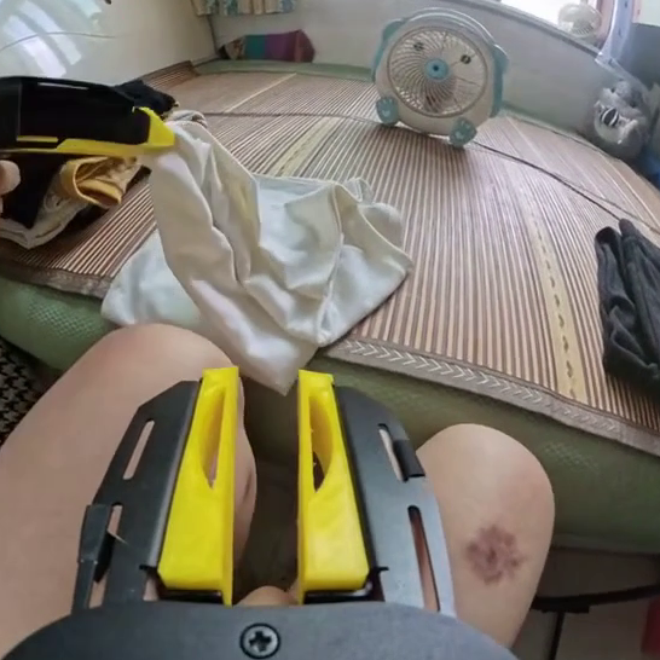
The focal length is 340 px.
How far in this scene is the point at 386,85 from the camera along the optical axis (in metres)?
0.691

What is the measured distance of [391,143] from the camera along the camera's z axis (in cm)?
66.9

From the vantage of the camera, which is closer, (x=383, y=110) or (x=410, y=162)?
(x=410, y=162)

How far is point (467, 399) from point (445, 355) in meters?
0.047

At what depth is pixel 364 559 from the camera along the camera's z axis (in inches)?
2.32

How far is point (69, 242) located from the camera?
414mm

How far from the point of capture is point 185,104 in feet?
2.963

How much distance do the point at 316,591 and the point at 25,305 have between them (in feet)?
1.729

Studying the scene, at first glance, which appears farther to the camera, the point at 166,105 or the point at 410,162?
the point at 410,162

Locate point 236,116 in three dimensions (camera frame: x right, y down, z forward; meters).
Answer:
(-0.221, -0.568, 0.783)

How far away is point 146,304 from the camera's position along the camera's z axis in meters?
0.322

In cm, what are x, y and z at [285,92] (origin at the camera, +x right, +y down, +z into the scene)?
(-11.3, -78.3, 97.2)

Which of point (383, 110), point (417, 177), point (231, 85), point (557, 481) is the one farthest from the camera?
point (231, 85)

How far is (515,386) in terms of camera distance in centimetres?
31.0

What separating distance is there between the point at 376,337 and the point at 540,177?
668 mm

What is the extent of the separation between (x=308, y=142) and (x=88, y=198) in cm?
42.2

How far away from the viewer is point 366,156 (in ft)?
1.990

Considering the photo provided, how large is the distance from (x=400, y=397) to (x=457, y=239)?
256mm

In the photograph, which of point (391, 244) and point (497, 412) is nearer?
point (497, 412)

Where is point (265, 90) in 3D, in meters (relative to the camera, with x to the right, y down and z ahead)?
(-0.185, -0.825, 0.999)

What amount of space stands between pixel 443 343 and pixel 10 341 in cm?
61.1

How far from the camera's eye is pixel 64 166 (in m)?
0.339

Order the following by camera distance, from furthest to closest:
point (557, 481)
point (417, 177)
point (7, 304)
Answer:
point (417, 177), point (7, 304), point (557, 481)
